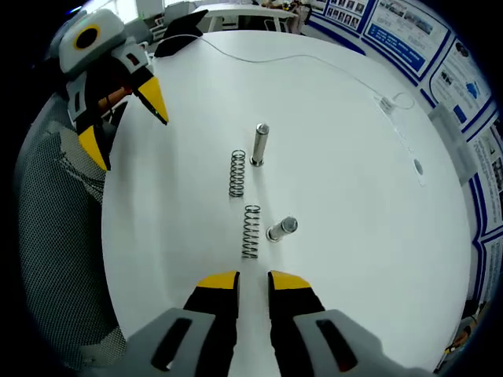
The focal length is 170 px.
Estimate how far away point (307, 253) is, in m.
0.162
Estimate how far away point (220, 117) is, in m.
0.216
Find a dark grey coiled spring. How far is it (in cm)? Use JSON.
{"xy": [252, 211], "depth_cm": 17.2}
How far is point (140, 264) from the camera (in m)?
0.140
